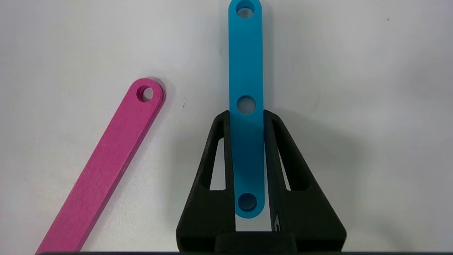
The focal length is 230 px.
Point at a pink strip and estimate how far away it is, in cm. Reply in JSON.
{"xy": [136, 113], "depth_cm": 11.8}
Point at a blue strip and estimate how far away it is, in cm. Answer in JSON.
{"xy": [244, 27], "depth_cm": 11.6}
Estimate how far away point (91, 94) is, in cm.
11.9
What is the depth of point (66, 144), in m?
0.119
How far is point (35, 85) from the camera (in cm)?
12.0
